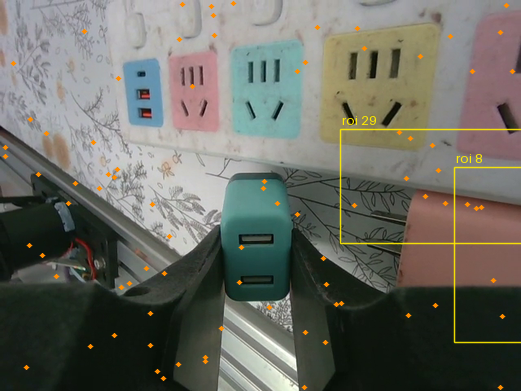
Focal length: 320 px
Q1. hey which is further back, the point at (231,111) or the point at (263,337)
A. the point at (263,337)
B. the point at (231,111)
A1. A

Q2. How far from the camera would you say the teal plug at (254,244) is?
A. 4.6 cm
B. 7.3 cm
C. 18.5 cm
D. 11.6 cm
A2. D

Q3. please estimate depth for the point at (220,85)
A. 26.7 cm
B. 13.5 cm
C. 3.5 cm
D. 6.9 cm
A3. B

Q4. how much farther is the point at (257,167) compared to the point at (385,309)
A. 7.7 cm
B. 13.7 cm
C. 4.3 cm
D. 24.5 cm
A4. B

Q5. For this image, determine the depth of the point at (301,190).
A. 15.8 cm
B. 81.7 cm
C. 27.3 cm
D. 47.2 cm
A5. A

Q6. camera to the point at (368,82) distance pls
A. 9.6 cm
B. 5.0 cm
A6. A

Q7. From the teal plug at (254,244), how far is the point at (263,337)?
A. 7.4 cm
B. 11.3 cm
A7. B

